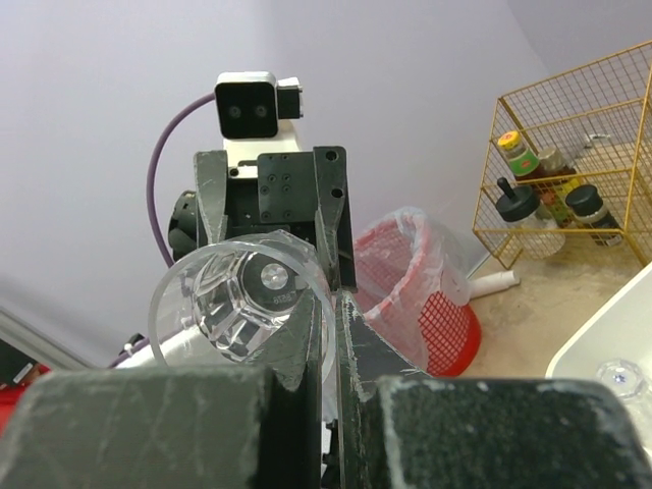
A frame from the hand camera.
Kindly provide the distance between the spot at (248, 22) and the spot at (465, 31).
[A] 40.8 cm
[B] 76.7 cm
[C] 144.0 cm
[A] 40.8 cm
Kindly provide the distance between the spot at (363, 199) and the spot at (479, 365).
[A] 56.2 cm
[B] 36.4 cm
[B] 36.4 cm
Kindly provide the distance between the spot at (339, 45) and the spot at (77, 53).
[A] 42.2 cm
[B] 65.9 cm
[A] 42.2 cm
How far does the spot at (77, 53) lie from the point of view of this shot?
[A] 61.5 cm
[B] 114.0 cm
[A] 61.5 cm
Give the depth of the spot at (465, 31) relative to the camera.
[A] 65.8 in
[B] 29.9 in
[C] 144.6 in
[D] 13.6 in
[B] 29.9 in
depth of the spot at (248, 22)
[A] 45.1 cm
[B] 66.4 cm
[B] 66.4 cm
